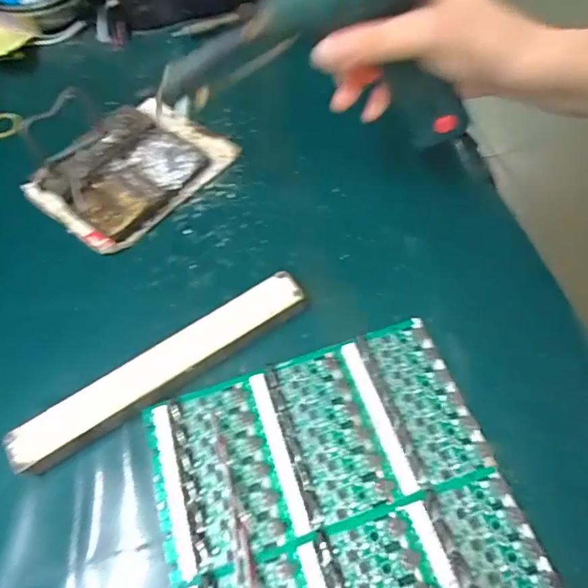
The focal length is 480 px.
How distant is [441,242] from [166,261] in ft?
0.685

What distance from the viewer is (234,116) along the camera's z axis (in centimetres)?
44.4

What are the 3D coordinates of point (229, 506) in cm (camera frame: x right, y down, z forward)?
(-3.6, 12.0, 27.1)

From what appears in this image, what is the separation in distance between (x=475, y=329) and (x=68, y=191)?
1.069ft

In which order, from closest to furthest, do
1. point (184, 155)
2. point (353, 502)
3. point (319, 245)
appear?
point (353, 502) < point (319, 245) < point (184, 155)

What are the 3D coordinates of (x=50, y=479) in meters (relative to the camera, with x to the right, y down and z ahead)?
(-0.148, 0.113, 0.291)

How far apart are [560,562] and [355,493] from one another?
0.109 metres

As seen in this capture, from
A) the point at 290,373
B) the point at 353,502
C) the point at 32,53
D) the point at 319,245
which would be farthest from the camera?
the point at 32,53

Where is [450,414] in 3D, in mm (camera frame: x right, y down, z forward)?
(95, 73, 291)

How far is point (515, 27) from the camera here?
264 millimetres

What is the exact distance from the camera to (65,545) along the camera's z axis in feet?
0.889

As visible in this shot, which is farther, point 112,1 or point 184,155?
point 112,1

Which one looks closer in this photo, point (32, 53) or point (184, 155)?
point (184, 155)

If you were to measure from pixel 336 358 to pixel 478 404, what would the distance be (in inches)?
3.61

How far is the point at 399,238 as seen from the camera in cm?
36.5

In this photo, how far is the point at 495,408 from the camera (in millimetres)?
291

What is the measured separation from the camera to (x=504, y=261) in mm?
348

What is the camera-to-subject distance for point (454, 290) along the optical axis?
13.28 inches

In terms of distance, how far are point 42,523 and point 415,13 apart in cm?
35.7

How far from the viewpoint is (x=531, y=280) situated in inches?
13.36

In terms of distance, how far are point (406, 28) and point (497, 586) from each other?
296 mm

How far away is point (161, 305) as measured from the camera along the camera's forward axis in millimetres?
344

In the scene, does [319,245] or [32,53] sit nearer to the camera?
[319,245]
